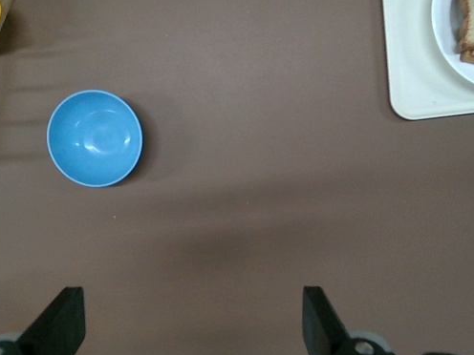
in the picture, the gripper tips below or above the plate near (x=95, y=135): below
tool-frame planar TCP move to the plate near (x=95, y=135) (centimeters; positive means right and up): [-17.2, +5.7]
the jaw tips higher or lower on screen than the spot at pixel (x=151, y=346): higher
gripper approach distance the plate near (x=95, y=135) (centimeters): 38.9
